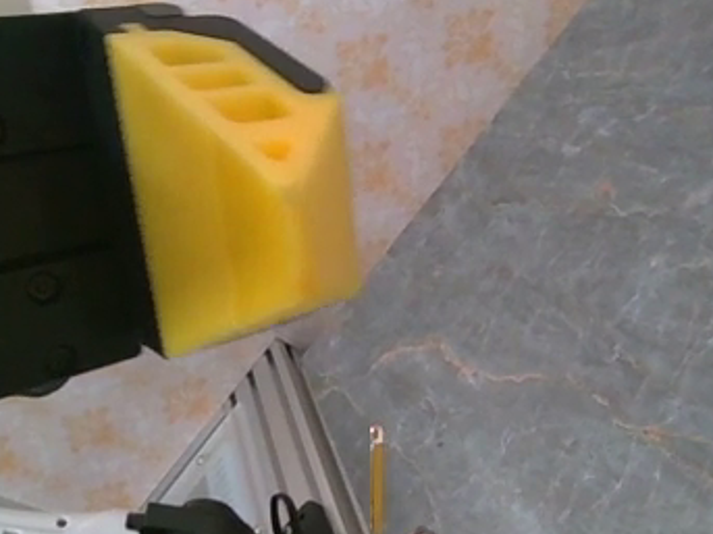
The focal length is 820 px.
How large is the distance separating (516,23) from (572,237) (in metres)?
0.261

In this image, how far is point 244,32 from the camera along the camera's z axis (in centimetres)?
14.9

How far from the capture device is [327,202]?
0.358 ft

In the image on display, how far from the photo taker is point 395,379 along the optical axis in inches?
23.79

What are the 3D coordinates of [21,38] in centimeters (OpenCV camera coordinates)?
(-6.0, -4.1, 14.9)

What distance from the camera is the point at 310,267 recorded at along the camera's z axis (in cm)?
10.2

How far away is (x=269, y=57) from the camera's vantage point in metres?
0.140

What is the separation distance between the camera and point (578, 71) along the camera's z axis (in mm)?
614

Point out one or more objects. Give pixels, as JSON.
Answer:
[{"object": "key", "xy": [379, 491]}]

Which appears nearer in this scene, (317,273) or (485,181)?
(317,273)

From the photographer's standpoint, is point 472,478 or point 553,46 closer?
point 472,478

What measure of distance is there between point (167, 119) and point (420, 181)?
0.634 meters

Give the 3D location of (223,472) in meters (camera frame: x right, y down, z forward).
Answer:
(-0.121, 0.188, 0.733)

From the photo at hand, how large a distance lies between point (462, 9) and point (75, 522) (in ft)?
1.632

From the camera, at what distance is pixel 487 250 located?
1.950 ft

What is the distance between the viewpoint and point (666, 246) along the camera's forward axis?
1.518 feet

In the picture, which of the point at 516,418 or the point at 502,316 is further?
the point at 502,316

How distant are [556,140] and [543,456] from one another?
9.67 inches
